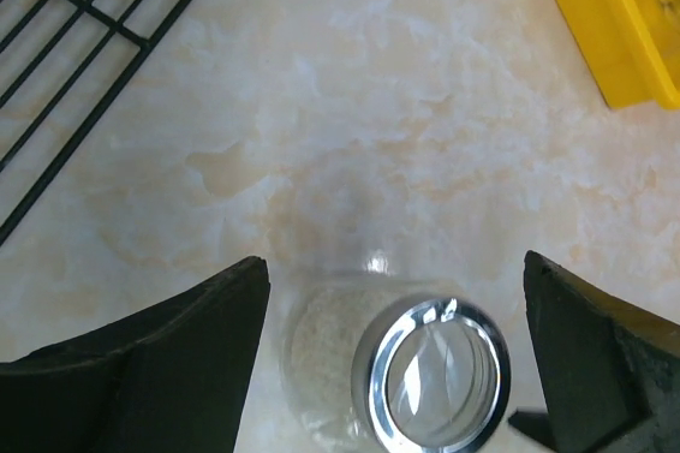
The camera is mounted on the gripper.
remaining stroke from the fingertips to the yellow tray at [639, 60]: 8.5 in.
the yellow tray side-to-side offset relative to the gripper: 6.9 in right.
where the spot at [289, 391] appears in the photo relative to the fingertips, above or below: Below.
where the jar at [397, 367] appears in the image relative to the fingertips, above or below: Below.
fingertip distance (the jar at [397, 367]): 2.2 in.
